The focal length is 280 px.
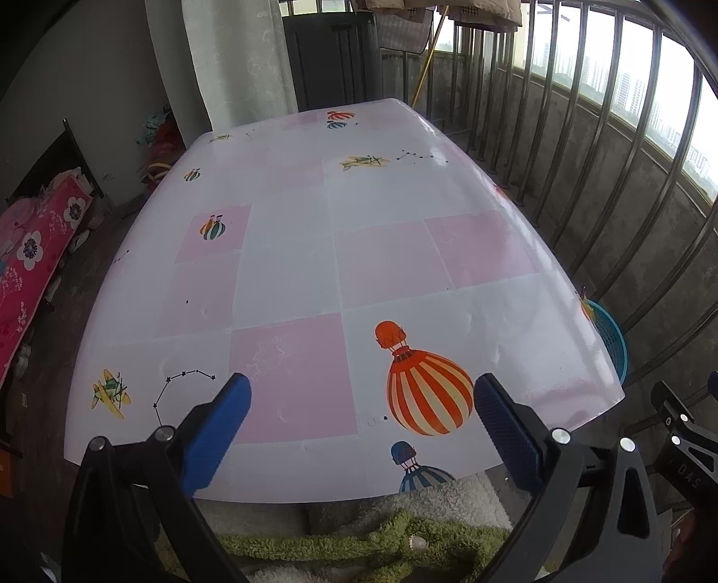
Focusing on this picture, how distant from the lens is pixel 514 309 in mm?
197

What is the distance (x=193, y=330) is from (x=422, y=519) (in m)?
0.232

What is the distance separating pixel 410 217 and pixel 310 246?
0.105 m

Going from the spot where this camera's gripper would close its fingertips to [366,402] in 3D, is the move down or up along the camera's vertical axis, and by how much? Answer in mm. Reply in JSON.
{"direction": "down", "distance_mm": 27}

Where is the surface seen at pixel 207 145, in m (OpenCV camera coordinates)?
(-0.361, -0.375, 0.504)

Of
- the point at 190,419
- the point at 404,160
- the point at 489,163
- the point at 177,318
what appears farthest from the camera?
the point at 489,163

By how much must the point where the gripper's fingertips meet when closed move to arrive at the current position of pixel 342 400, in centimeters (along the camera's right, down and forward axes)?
(-1.1, 2.7, 3.7)

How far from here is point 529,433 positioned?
66 millimetres

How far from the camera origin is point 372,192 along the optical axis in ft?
0.984

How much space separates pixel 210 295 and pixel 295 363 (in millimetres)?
110

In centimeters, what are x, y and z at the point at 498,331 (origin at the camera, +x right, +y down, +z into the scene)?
(10.4, 2.1, 18.8)

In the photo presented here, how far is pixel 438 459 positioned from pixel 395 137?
1.500 feet

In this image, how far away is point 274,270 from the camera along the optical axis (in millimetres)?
236

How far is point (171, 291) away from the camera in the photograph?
9.14 inches

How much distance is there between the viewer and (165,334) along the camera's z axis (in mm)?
202

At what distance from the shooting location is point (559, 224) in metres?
0.812

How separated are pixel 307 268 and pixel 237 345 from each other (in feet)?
0.288

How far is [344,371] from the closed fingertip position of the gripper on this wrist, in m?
0.050

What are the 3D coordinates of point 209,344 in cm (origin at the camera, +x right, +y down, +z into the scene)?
(-11.9, 3.3, 19.5)

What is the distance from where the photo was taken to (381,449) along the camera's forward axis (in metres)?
0.148

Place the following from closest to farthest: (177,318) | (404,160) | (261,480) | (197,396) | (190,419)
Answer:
1. (190,419)
2. (261,480)
3. (197,396)
4. (177,318)
5. (404,160)

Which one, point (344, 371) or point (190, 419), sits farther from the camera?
point (344, 371)

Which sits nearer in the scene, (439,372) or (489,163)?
(439,372)

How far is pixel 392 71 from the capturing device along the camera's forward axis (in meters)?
1.205

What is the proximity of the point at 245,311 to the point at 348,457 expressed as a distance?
5.44 inches

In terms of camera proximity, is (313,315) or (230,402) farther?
(313,315)

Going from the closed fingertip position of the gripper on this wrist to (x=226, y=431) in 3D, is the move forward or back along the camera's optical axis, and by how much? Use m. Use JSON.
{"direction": "back", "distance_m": 0.049}
